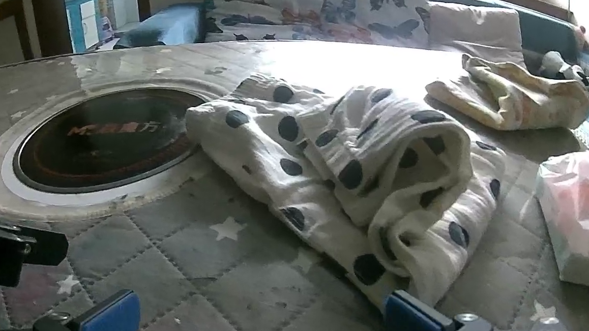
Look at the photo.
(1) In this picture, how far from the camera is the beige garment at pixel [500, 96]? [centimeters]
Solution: 40.8 centimeters
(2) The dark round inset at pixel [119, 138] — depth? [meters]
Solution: 0.382 meters
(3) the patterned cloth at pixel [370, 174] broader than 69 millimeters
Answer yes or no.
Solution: Yes
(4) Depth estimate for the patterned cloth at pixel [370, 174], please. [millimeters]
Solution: 233 millimeters
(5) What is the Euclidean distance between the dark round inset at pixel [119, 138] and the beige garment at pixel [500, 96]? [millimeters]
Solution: 467 millimeters
